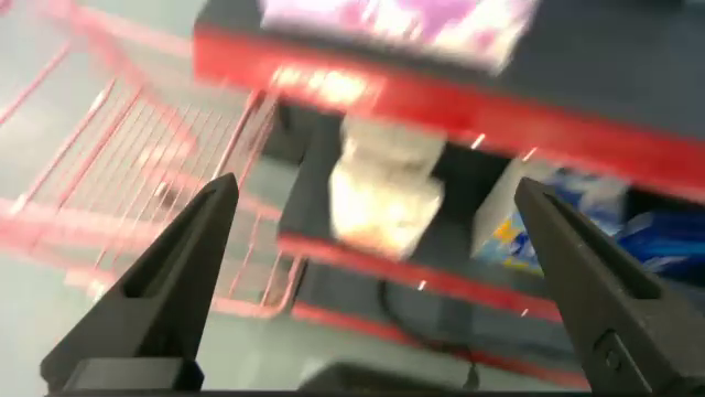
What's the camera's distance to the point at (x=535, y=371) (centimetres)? 106cm
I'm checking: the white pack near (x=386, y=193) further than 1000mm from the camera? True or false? False
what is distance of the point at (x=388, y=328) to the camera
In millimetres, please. 1040mm
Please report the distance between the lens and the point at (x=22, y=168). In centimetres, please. 118cm
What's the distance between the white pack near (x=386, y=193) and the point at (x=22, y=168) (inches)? 51in
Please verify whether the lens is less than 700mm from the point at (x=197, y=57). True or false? True
